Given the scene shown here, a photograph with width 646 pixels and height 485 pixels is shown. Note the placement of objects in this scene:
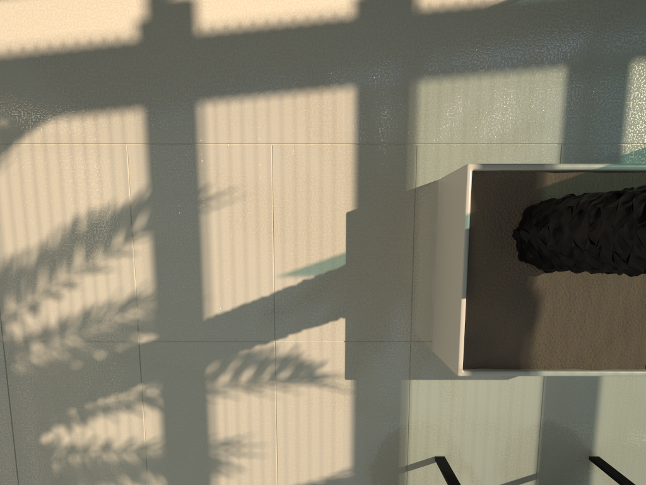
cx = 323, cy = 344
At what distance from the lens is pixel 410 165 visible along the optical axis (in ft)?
10.3

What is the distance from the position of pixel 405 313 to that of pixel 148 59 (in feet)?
6.65

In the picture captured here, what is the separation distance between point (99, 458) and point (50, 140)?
1.91 m

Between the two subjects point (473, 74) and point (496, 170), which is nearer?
point (496, 170)

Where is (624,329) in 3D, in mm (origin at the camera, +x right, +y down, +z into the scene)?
(1476, -76, 2689)

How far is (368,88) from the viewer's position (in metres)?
3.06

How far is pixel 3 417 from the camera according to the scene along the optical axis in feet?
11.2

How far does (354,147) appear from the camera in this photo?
3117 mm

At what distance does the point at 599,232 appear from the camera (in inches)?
72.8

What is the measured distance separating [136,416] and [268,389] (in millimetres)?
837

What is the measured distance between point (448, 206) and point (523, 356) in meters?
0.86

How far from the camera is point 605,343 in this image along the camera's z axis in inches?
106

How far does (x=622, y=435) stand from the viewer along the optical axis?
3.43 m

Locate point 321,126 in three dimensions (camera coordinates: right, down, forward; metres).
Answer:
(-0.01, -1.23, 3.10)

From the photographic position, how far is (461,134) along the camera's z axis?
10.2 ft

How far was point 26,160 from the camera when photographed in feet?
10.3

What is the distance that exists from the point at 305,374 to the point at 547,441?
1.57m

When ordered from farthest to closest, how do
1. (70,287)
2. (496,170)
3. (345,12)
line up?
(70,287), (345,12), (496,170)

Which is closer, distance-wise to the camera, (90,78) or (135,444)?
(90,78)

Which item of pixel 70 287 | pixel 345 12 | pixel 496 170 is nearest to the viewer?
pixel 496 170

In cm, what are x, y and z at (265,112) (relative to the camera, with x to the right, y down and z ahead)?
(-32, -130, 308)

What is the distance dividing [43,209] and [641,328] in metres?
3.28

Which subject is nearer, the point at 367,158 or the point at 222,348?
the point at 367,158
